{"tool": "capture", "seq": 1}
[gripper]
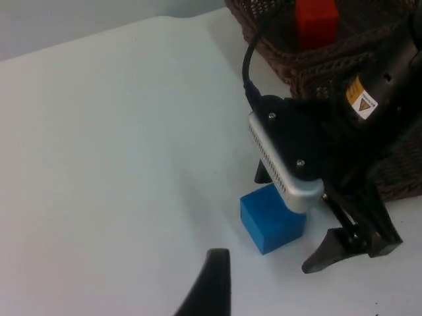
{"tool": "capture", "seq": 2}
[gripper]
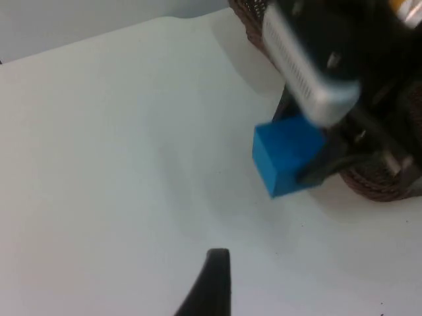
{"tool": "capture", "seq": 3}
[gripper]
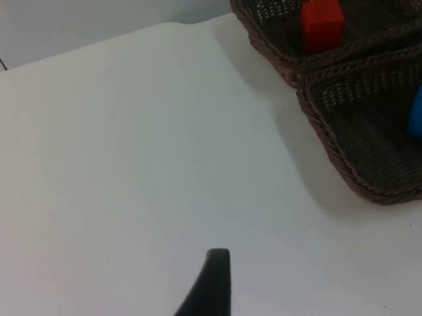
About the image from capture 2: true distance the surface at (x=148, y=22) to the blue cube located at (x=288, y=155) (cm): 46
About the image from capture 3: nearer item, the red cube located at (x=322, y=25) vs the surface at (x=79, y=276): surface at (x=79, y=276)
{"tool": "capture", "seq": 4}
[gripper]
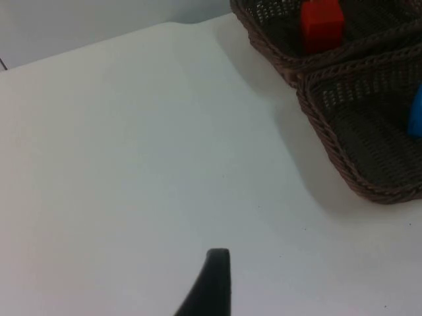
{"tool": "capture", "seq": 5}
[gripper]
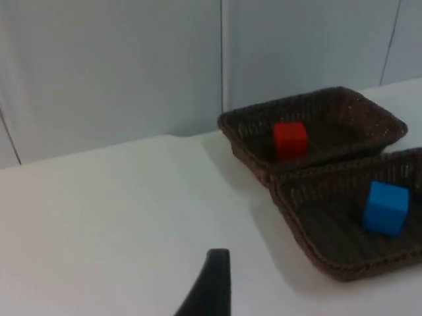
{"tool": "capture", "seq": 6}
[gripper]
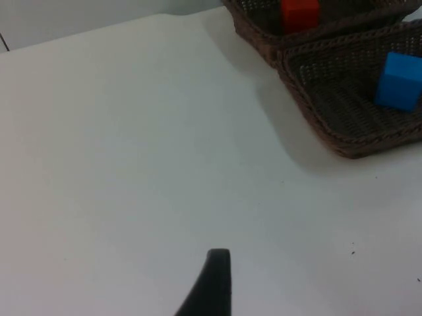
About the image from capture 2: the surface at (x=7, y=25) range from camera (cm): 60
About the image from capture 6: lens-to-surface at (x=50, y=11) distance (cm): 68
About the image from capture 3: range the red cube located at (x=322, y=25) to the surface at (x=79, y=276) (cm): 43
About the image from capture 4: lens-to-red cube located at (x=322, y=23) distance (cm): 54
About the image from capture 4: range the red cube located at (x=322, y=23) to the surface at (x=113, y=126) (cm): 31
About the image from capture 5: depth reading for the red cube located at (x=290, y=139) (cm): 67
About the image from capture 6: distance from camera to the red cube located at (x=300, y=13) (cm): 61
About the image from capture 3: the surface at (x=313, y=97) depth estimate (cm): 48
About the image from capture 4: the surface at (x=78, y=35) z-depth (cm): 65
